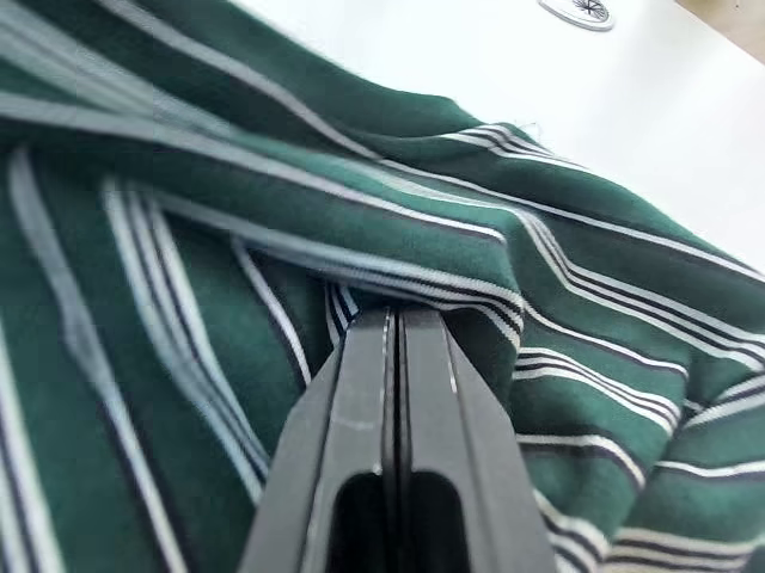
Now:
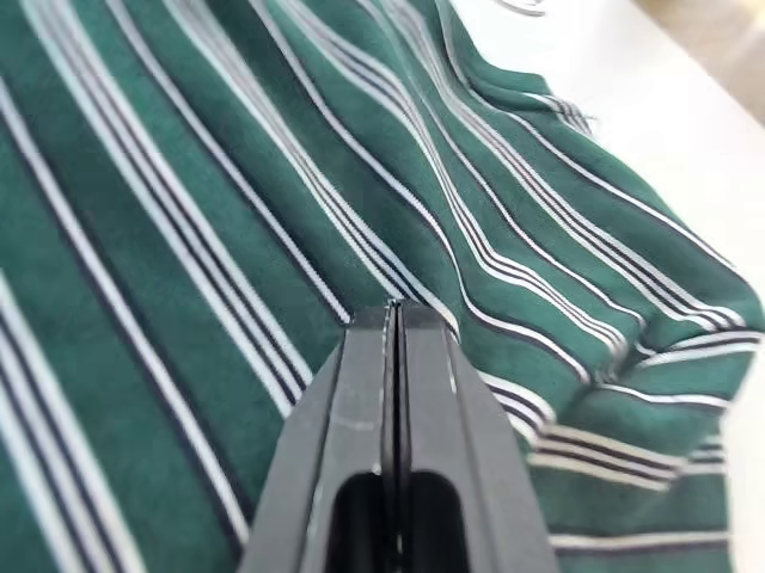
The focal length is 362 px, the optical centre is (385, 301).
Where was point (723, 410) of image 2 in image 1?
out of view
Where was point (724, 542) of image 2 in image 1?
out of view
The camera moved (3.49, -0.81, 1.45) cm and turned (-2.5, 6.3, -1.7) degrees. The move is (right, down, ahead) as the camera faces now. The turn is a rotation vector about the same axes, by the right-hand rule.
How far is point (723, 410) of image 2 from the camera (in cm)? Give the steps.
Match in image 1: out of view, so can't triangulate
Depth: about 10.6 cm
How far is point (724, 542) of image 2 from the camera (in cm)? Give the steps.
Match in image 1: out of view, so can't triangulate
Depth: about 9.8 cm
